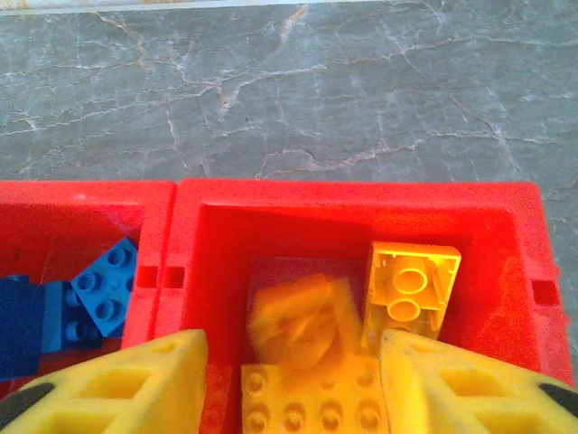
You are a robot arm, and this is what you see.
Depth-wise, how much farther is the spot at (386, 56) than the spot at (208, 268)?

0.105 metres.

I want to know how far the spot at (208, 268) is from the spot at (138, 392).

0.065 metres.

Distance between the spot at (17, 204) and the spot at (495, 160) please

0.229 metres.

